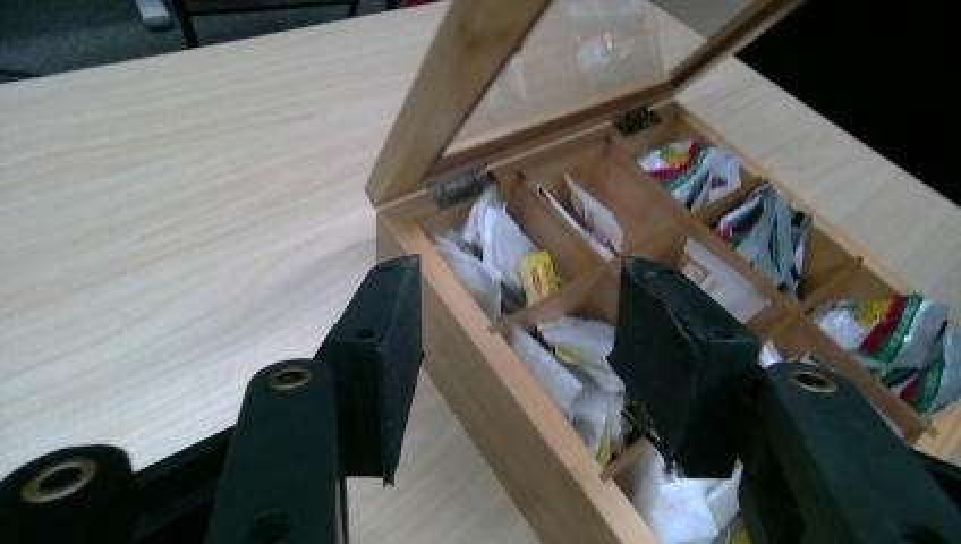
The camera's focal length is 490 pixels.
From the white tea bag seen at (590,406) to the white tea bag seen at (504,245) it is 8.3 cm.
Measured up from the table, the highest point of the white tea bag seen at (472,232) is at 7.4 cm.
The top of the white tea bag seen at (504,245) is 7.5 cm above the table.
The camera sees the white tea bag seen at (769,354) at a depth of 23.5 cm.
